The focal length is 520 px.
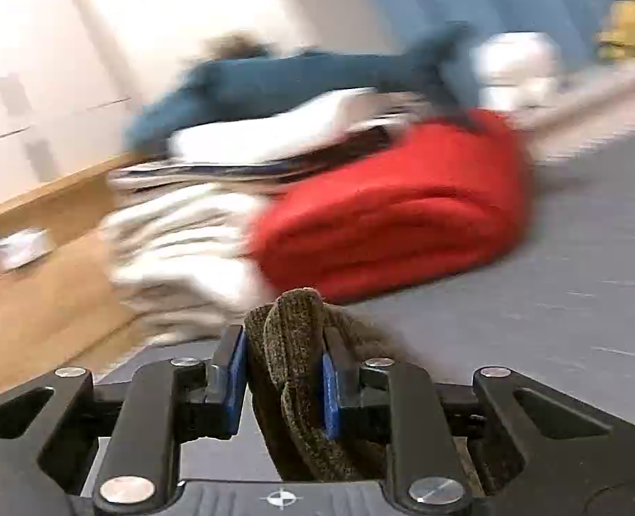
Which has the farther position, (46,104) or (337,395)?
(46,104)

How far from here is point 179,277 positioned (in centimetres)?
132.0

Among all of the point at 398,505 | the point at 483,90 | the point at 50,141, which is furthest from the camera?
the point at 50,141

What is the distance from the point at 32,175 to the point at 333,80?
1089mm

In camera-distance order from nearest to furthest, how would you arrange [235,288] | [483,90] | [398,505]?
[398,505]
[235,288]
[483,90]

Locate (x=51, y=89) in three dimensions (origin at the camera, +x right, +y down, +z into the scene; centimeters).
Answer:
(-99.0, -61.9, 170.0)

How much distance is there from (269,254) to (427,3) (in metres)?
1.43

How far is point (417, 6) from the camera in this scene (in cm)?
198.9

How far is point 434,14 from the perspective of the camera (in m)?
1.97

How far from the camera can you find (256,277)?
1248 mm

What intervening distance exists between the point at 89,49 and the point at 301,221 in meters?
1.42

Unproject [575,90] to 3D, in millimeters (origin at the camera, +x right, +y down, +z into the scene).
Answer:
(714, -441, 1255)

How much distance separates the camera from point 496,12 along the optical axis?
1842 mm

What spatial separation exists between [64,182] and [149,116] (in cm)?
35.8

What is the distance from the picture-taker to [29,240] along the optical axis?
1.39m

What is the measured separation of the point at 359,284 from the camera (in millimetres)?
1108

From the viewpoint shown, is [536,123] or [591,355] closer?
[591,355]

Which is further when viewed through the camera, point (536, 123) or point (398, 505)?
point (536, 123)

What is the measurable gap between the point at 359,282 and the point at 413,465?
1044mm

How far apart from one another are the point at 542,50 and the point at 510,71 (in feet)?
0.40

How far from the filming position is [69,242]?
4.949ft

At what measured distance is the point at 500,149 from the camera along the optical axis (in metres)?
1.08

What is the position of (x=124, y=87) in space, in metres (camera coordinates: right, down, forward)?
(-0.789, -0.691, 1.963)
